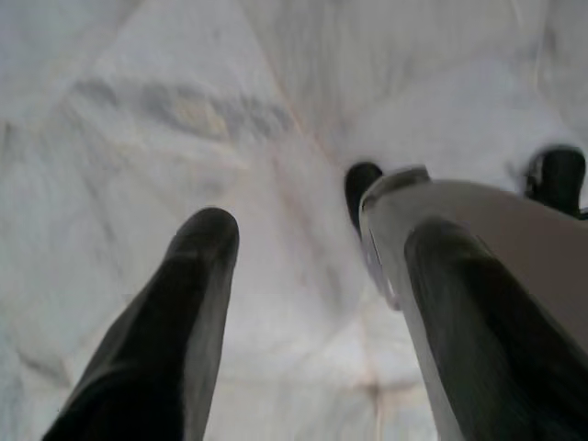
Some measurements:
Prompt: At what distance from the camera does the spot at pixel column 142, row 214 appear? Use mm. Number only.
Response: 655

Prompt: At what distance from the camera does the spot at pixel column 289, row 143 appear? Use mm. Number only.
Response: 606

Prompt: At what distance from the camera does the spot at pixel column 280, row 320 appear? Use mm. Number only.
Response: 647

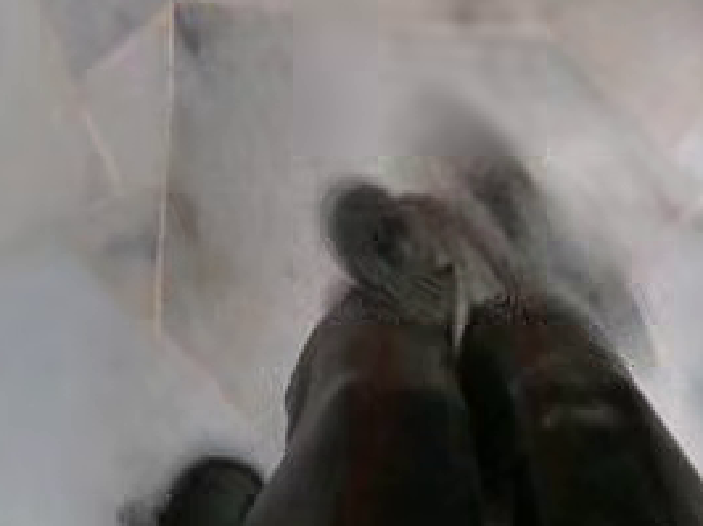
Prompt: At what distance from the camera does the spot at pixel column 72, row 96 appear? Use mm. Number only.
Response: 668

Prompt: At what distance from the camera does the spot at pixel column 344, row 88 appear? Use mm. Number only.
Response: 674

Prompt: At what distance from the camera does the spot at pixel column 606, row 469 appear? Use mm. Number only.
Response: 65

